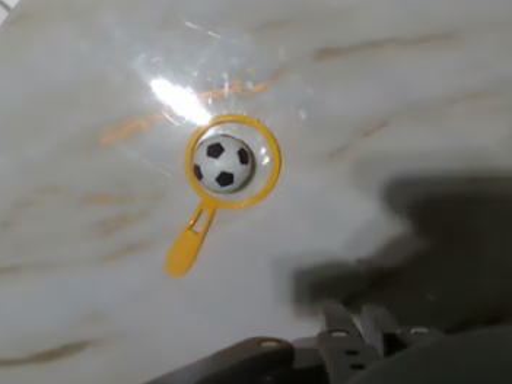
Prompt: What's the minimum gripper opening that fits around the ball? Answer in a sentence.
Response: The estimated width of the ball is 3.8 centimetres.

